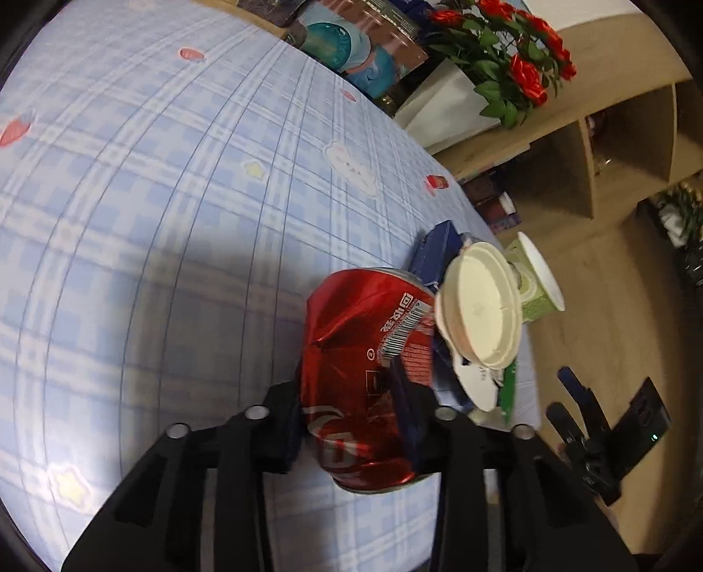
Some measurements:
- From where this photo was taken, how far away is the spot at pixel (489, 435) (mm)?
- About 62 millimetres.
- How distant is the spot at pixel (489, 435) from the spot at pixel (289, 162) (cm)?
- About 19 centimetres.
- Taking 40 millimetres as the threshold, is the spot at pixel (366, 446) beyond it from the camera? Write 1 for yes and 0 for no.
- 1
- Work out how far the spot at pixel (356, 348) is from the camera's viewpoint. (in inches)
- About 4 inches.
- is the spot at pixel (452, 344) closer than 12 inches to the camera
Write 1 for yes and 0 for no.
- 1
